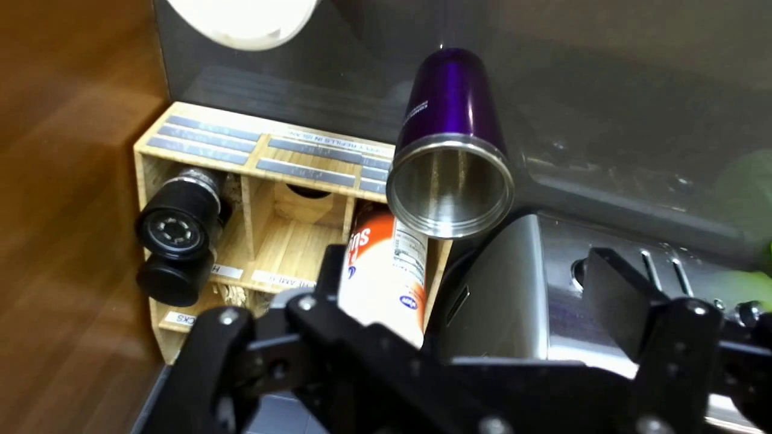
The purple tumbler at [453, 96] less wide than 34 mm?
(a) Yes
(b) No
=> b
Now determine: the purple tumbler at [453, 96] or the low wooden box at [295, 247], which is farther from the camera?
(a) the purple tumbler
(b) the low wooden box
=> b
